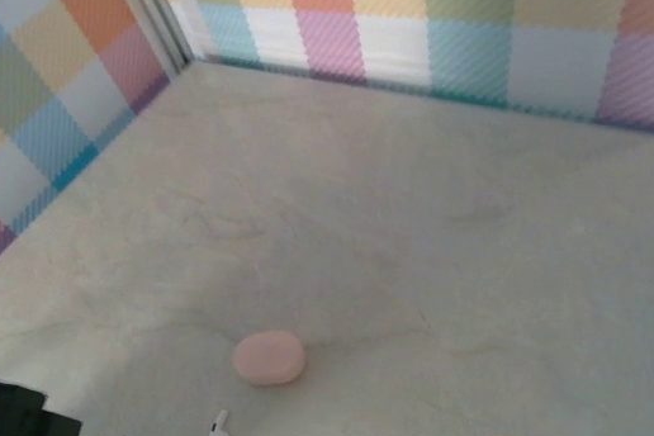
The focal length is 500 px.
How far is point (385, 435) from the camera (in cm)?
37.1
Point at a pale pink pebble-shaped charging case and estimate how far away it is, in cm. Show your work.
Position in the image: (269, 359)
Edges: (233, 358), (304, 358)
Apparent span = 304 - 233 = 71 px
Real span ~ 6.0 cm
Distance = focal length * real span / apparent span = 500 * 6.0 / 71 = 42.3 cm
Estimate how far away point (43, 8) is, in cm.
63.7
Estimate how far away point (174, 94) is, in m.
0.735
